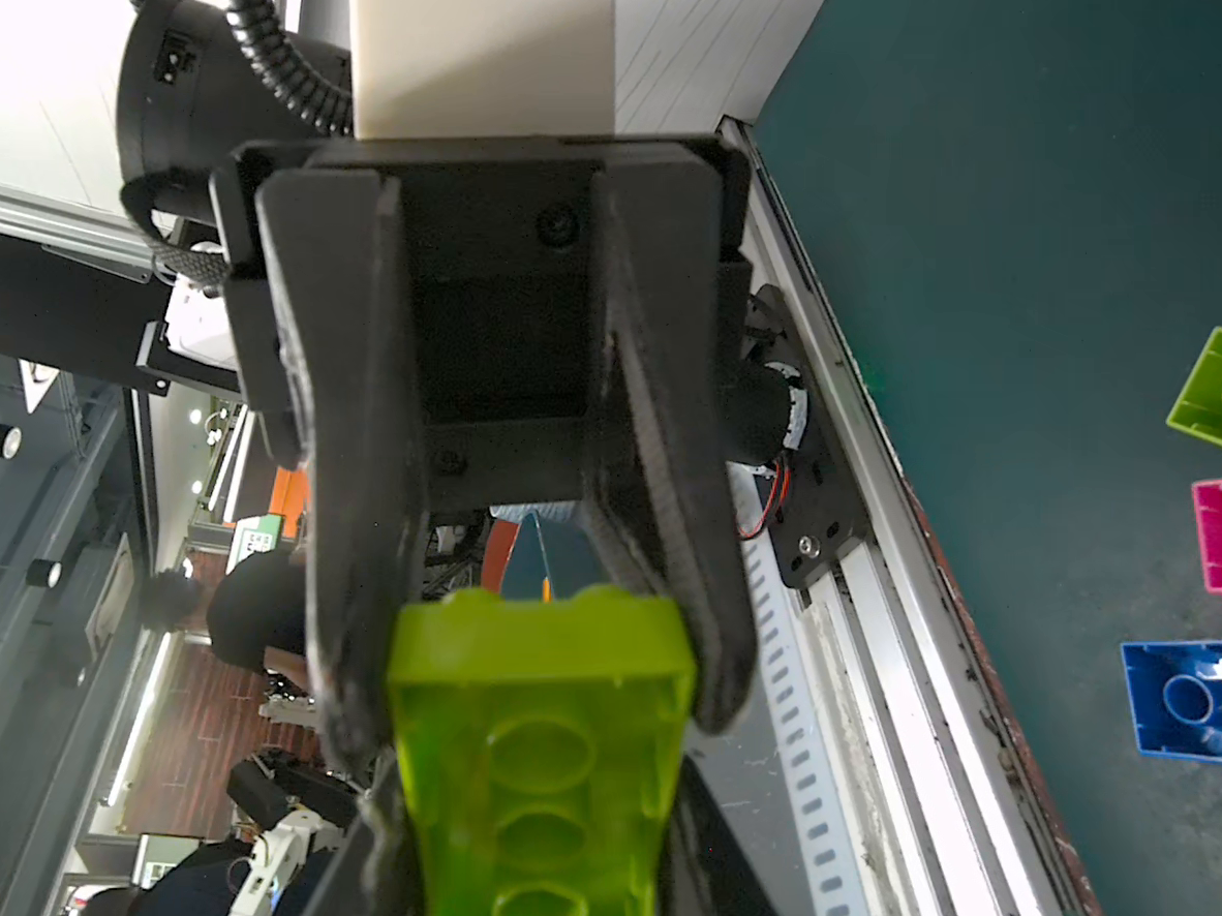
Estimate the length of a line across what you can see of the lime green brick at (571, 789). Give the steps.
Real span ~ 2.9 cm
Edges: (405, 796), (674, 786)
Apparent span = sqrt((674 - 405)**2 + (796 - 786)**2) = 269 px
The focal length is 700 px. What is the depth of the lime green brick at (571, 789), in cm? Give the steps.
Depth = focal length * real span / apparent span = 700 * 2.9 / 269 = 7.5 cm
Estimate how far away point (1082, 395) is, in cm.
27.8
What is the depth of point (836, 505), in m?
0.379
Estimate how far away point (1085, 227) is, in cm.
29.1
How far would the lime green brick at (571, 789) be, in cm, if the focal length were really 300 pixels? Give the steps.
Depth = focal length * real span / apparent span = 300 * 2.9 / 269 = 3.2 cm
